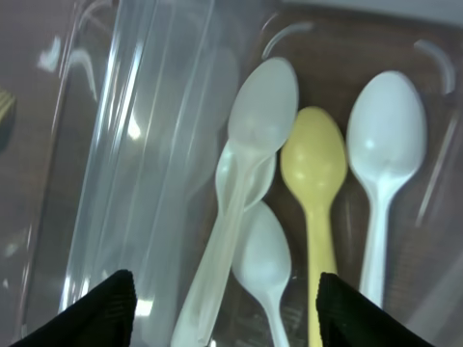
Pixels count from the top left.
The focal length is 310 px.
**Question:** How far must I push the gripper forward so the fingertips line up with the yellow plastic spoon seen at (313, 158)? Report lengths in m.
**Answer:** about 0.088 meters

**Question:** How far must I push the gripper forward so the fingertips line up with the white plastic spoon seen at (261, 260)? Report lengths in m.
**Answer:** about 0.076 meters

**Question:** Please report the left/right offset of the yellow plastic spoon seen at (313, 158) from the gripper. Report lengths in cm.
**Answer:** right 4.7 centimeters

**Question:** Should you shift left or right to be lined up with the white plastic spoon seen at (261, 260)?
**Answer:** right

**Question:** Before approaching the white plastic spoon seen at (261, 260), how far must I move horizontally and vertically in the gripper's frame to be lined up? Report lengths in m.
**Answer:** right 0.021 meters, down 0.054 meters

